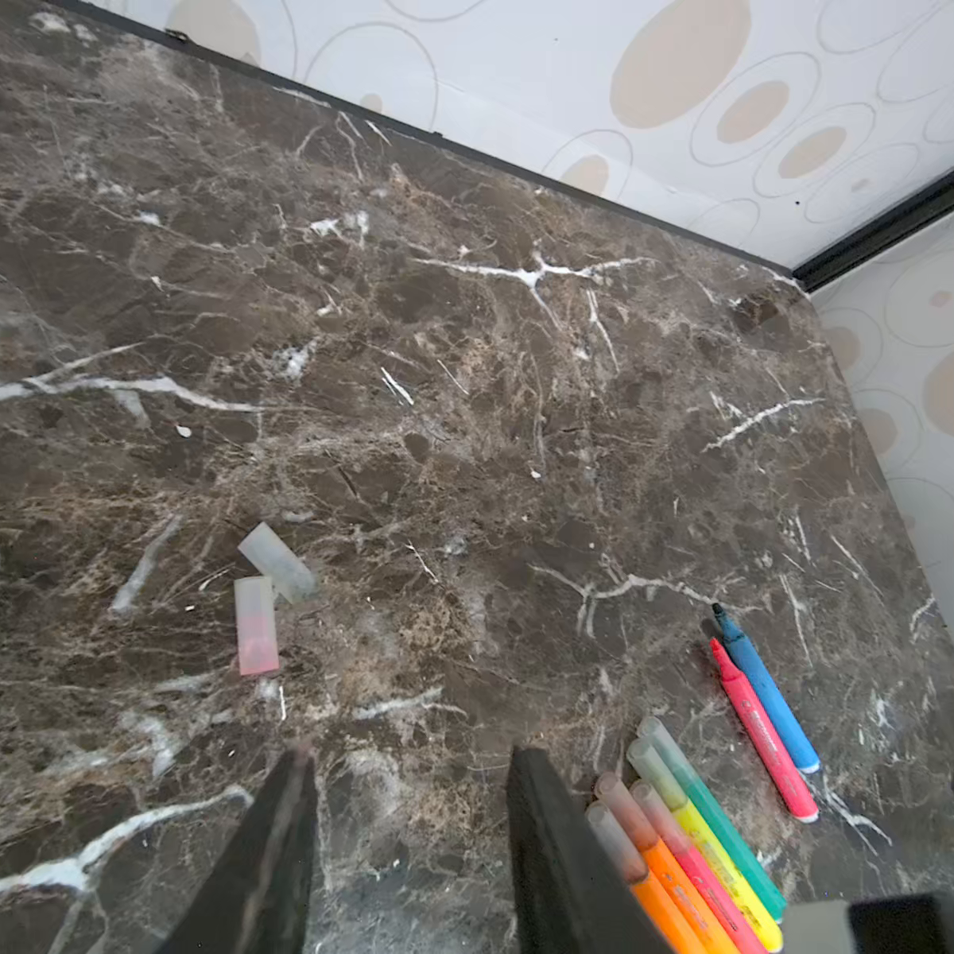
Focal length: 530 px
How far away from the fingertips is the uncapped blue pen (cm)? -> 37.2 cm
